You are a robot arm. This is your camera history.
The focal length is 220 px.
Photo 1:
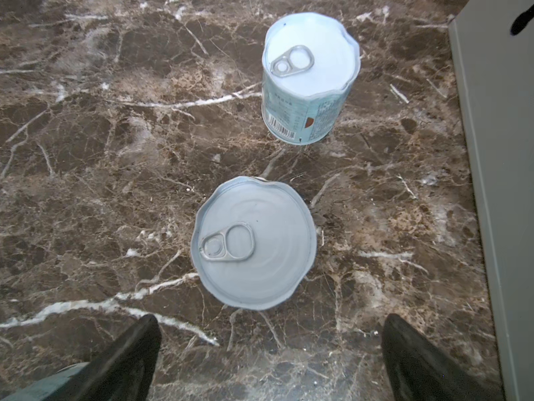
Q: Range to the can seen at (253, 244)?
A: Its depth is about 0.133 metres.
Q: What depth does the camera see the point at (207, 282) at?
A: That's 0.129 metres.
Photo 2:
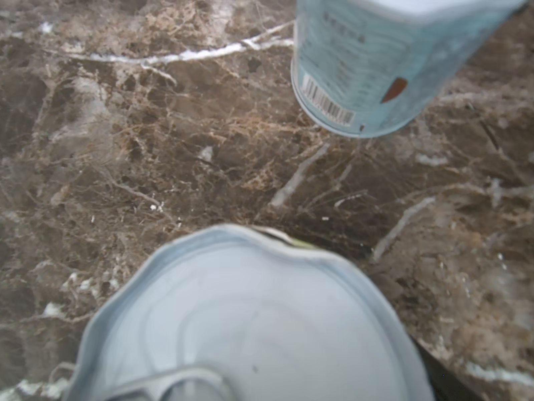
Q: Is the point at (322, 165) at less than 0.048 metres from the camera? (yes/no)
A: no
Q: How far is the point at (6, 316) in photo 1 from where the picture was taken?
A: Maybe 0.179 metres.
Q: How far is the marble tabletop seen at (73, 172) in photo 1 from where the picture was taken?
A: 0.208 metres.
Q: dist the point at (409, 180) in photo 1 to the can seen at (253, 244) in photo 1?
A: Roughly 0.167 metres in a straight line.
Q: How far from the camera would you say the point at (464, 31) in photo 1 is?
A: It's about 0.233 metres away.
